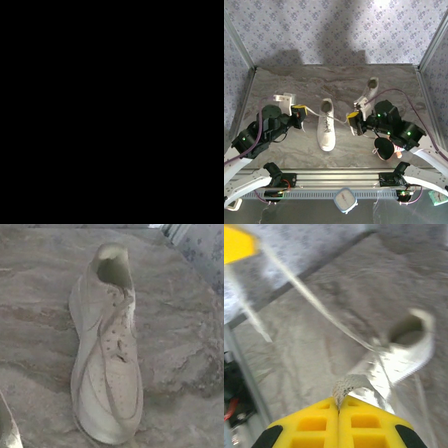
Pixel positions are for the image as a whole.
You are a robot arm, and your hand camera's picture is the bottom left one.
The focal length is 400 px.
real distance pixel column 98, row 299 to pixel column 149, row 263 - 31.6 cm
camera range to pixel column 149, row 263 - 82.7 cm
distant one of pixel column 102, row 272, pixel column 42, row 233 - Pixel column 42, row 233
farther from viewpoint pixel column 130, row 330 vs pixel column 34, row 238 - Pixel column 34, row 238
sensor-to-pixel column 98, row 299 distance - 54.0 cm
